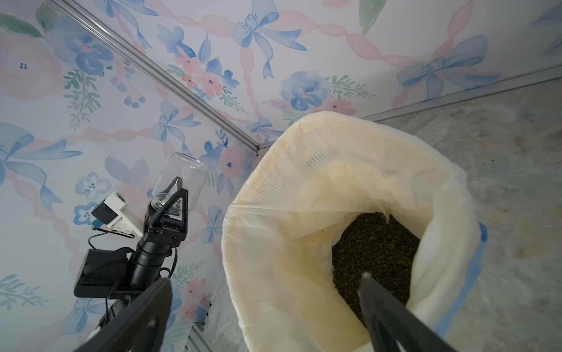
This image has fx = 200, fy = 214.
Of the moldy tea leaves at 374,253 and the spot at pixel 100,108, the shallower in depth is the moldy tea leaves at 374,253.
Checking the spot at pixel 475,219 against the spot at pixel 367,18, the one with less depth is the spot at pixel 475,219.
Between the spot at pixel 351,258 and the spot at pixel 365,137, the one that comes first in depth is the spot at pixel 365,137.
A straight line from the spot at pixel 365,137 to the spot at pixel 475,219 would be twelve centimetres long.
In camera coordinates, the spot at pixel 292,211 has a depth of thirty-seven centimetres.
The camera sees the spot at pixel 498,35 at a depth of thirty-five centimetres.
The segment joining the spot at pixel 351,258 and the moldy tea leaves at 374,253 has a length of five centimetres.
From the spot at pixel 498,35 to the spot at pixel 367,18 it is twenty-three centimetres.
